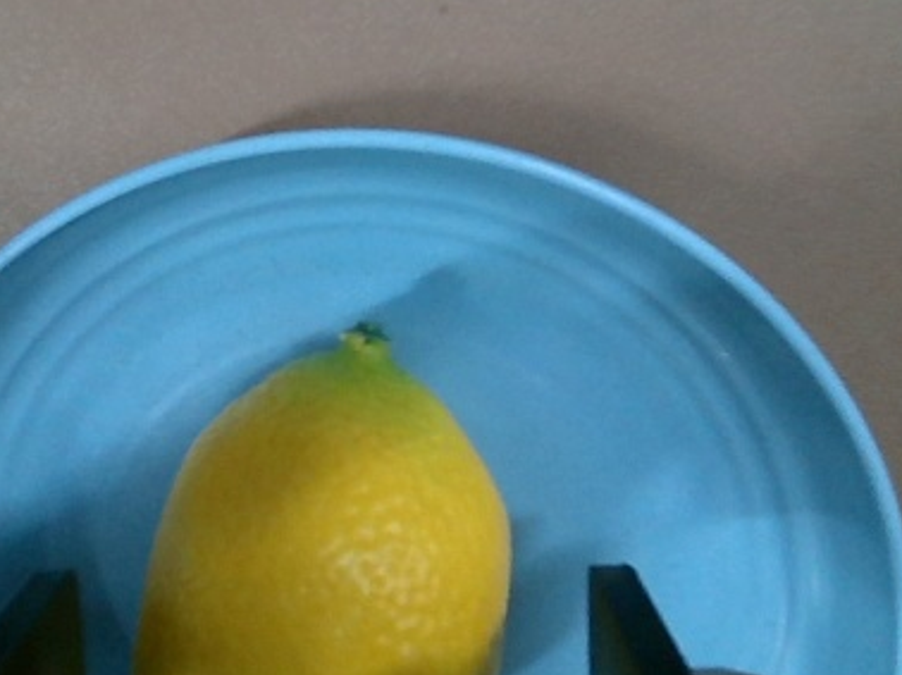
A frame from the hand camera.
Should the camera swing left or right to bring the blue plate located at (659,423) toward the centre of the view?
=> right
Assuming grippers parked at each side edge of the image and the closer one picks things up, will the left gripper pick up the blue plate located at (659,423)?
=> no
